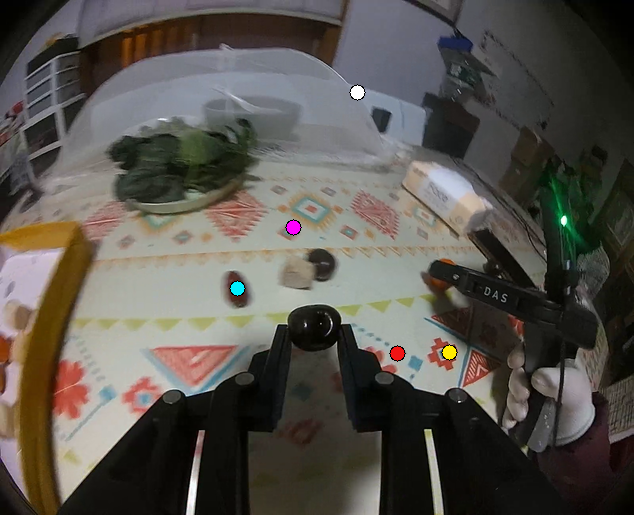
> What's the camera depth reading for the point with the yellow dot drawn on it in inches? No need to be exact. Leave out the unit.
8
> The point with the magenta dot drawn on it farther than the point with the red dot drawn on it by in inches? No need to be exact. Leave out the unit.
3
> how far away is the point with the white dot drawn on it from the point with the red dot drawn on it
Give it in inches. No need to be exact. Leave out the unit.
36
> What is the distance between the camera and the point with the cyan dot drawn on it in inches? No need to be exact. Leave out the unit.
7
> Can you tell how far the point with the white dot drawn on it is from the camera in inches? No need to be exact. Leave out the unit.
28
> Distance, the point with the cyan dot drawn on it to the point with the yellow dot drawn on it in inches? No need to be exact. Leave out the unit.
8
